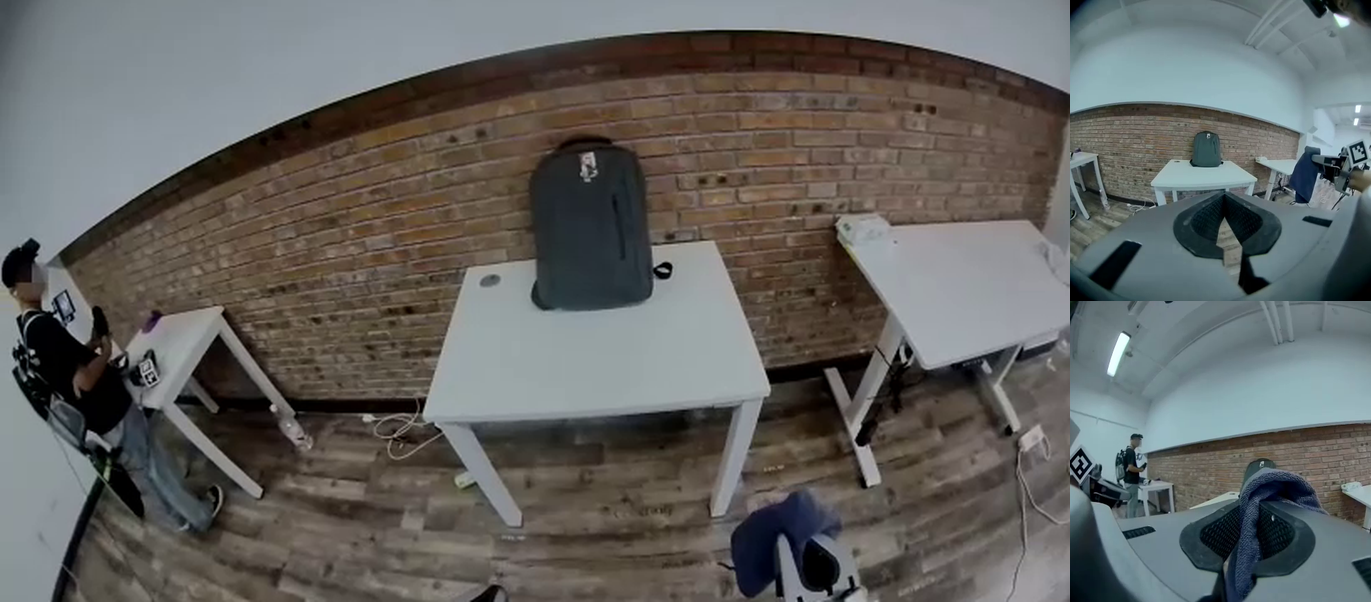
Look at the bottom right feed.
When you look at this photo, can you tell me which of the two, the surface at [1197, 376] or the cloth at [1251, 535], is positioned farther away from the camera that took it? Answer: The surface at [1197, 376].
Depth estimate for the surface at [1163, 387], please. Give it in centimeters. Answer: 257.1cm.
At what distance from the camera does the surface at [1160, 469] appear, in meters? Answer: 2.425m.
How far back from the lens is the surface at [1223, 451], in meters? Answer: 1.391m.
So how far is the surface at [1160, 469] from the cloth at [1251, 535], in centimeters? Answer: 276.6cm.
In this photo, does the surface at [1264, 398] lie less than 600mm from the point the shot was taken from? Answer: Nope.
